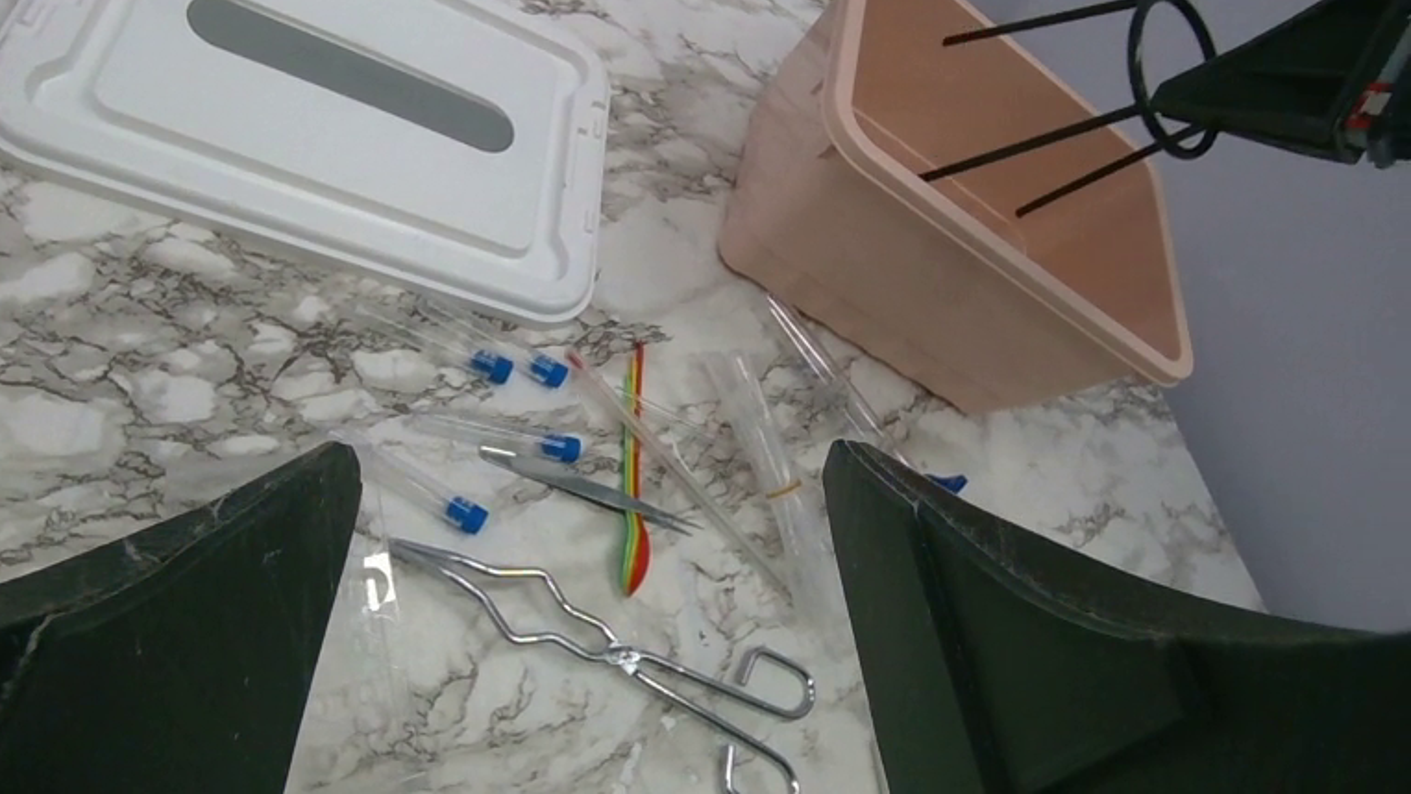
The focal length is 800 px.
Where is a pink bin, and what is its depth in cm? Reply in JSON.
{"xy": [1010, 308], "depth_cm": 46.4}
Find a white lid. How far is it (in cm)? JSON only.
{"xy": [243, 73], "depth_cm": 39.1}
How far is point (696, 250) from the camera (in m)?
0.519
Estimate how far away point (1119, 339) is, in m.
0.453
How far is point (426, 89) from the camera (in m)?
0.441
